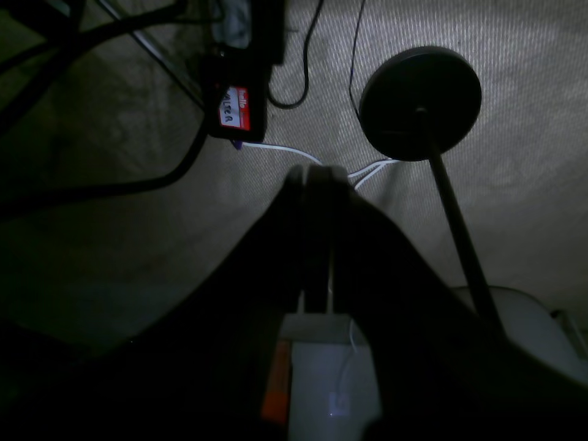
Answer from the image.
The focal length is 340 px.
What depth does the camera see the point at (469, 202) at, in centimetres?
74 centimetres.
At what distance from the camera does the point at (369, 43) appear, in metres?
The point at (369, 43) sits about 0.53 metres away.
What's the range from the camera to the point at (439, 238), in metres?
Looks like 0.85 metres.
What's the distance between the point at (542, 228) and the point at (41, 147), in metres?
About 1.16 metres.
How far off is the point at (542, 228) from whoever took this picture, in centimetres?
Close to 79 centimetres.
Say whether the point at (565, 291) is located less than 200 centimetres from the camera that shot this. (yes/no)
yes
